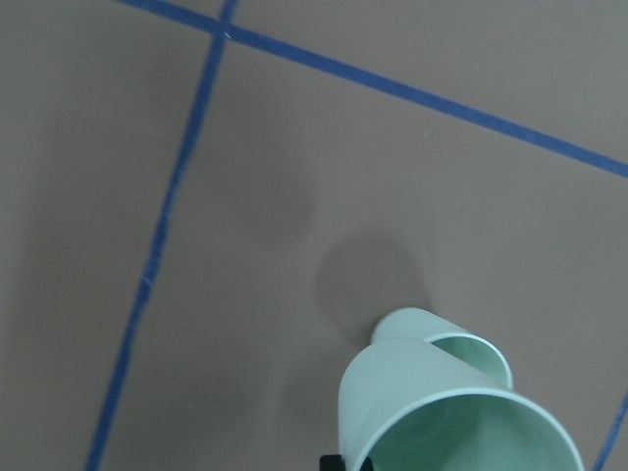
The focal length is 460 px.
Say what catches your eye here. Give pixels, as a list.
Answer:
- standing cup (478, 355)
- held cup (432, 411)

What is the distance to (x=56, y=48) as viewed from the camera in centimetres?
29.7

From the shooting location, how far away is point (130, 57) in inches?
11.88

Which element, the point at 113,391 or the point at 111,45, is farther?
the point at 113,391

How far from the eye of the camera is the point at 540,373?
14.42 inches

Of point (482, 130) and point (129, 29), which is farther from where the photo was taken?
point (482, 130)

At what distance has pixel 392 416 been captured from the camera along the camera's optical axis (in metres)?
0.16

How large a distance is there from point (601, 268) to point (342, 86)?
24.7 cm

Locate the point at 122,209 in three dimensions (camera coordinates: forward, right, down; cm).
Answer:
(31.6, -13.3, -1.9)

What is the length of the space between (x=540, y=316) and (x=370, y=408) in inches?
9.59

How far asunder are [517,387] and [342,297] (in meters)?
0.16

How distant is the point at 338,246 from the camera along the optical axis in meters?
0.33

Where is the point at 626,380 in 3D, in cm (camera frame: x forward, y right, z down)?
(37.6, 26.0, 11.9)

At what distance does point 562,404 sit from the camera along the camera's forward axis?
0.37 metres

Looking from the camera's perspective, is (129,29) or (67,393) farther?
(67,393)

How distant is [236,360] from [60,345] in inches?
4.95

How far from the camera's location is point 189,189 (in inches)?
12.49

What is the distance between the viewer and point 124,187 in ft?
1.03
